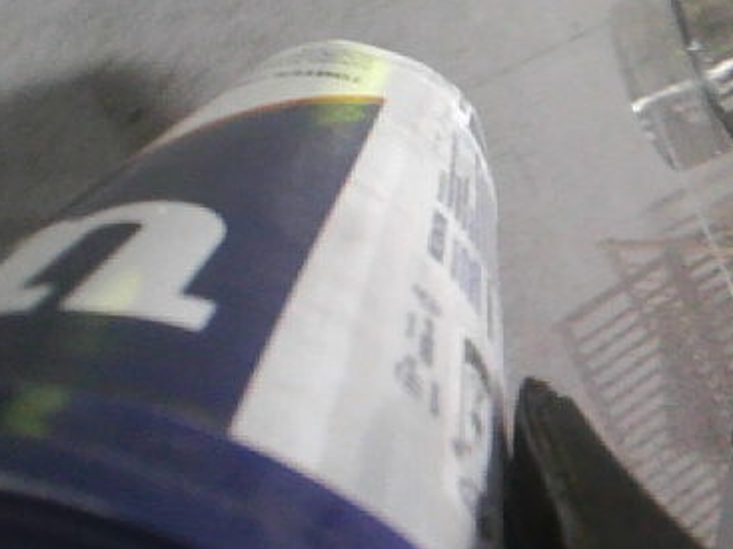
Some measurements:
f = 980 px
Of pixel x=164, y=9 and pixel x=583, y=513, pixel x=164, y=9 is lower.
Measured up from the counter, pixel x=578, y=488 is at 14.9 cm.
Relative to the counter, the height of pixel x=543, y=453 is 14.3 cm.
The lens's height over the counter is 18.9 cm.
